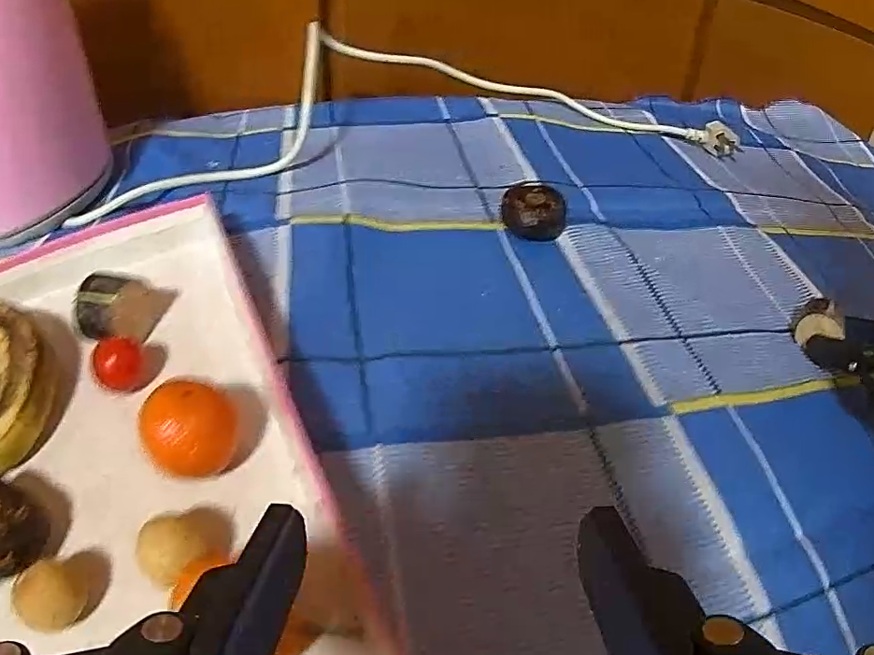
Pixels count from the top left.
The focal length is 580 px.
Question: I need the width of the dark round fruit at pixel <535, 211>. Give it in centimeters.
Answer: ~4.0 centimeters

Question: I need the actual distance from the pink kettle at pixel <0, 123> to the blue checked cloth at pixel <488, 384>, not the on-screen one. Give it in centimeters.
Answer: ~33.4 centimeters

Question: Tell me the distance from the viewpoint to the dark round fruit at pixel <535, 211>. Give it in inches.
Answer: ~13.2 inches

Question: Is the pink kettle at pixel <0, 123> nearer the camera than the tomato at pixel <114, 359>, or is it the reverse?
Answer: The tomato

